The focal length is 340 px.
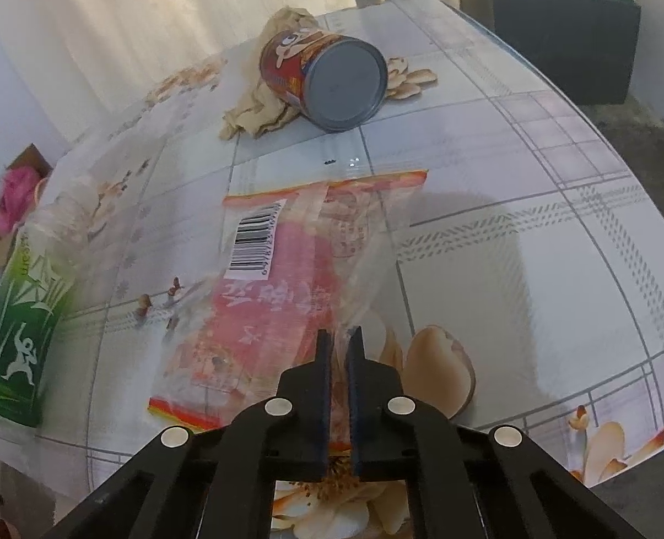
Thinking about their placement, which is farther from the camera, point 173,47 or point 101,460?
point 173,47

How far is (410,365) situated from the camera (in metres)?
0.126

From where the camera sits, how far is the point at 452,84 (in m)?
0.219

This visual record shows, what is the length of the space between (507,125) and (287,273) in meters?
0.164

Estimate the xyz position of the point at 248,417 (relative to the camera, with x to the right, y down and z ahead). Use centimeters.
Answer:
(-2.0, 3.6, 7.5)

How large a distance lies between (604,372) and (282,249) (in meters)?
0.156

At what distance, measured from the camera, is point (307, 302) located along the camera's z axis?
0.475ft

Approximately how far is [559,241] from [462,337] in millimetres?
67

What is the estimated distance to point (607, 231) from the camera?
0.126 m

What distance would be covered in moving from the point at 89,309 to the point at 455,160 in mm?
266

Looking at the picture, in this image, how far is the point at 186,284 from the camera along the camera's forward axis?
18.4 cm

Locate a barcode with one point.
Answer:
(254, 241)

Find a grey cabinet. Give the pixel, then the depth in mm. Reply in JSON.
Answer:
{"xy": [561, 39], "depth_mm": 625}

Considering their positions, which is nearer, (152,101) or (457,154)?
(457,154)

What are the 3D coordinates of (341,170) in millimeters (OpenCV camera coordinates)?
(5, -59, 197)

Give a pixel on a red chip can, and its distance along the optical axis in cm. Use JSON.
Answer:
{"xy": [324, 72], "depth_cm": 17.6}

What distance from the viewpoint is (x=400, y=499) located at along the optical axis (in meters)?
0.099

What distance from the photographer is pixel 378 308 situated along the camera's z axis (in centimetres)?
14.3

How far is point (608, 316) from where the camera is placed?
0.352ft

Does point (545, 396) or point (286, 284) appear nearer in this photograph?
point (545, 396)
